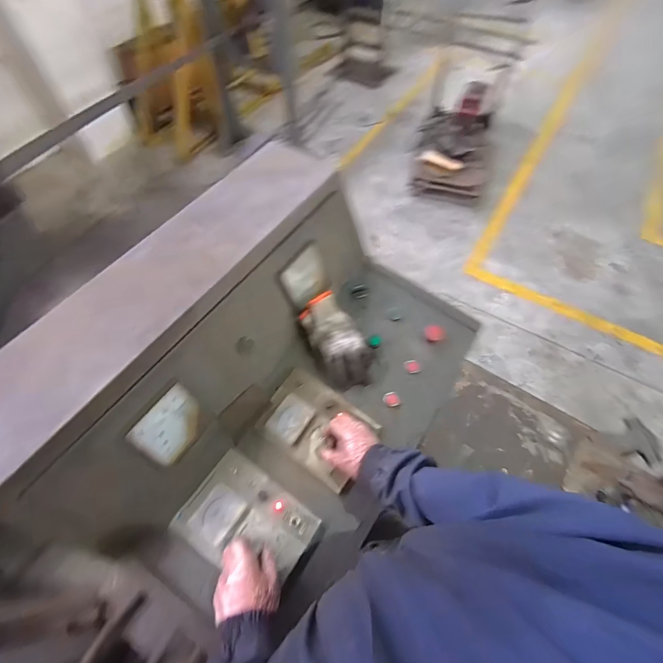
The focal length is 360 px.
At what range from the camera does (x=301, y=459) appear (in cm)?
67.5

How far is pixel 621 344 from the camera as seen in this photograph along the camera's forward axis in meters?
2.288

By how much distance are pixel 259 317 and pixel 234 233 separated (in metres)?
0.158

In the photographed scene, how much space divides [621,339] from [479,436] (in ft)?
4.666

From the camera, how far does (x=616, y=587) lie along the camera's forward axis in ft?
0.682

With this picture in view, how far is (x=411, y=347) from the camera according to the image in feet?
2.788

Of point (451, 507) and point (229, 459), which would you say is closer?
point (451, 507)

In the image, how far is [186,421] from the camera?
59.3 cm

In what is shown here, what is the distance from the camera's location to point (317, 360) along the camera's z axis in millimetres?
793

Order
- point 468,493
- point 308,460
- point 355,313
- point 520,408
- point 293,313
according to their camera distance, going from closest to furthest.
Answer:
point 468,493 → point 308,460 → point 293,313 → point 355,313 → point 520,408

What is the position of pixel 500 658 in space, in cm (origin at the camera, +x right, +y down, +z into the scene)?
(9.3, 18.0, 20.4)

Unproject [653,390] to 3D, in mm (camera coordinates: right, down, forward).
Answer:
(1864, 338, 2180)

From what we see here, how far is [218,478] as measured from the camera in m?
0.623

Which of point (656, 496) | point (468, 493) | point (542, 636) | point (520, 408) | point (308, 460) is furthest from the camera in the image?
point (520, 408)

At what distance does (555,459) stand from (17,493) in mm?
1627

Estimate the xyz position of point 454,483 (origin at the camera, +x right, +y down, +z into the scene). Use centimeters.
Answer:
(16.3, 20.1, 48.8)

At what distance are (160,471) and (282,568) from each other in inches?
9.77

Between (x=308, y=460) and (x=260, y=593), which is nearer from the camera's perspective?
(x=260, y=593)

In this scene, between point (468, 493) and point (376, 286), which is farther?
point (376, 286)

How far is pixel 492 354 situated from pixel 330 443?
208.2 centimetres

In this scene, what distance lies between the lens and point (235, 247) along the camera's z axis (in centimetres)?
65.0

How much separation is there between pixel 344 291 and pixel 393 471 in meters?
0.429

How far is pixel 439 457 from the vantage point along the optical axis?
1.429 metres
